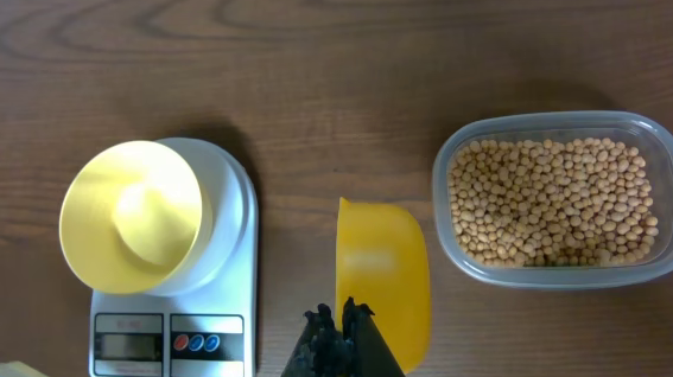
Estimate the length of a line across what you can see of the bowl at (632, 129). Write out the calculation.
True span ≈ 12.1 cm
Edge pixels: (561, 113), (569, 288)
Apparent span = sqrt((569 - 561)^2 + (288 - 113)^2) = 175 px
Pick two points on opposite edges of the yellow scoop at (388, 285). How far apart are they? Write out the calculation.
True span ≈ 2.8 cm
Edge pixels: (336, 285), (429, 285)
Apparent span = 429 - 336 = 93 px
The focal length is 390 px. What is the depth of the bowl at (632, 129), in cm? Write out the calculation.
Distance from the camera = focal length * true span / apparent span = 390 * 12.1 / 175 = 27.0 cm
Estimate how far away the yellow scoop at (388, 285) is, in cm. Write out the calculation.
Distance from the camera = focal length * true span / apparent span = 390 * 2.8 / 93 = 11.7 cm
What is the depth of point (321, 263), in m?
0.345
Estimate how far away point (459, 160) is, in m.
0.282
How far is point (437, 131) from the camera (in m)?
0.355
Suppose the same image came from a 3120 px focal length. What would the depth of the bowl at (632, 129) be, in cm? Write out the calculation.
Distance from the camera = focal length * true span / apparent span = 3120 * 12.1 / 175 = 215.7 cm
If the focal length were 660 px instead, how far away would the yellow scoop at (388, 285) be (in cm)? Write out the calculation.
Distance from the camera = focal length * true span / apparent span = 660 * 2.8 / 93 = 19.9 cm
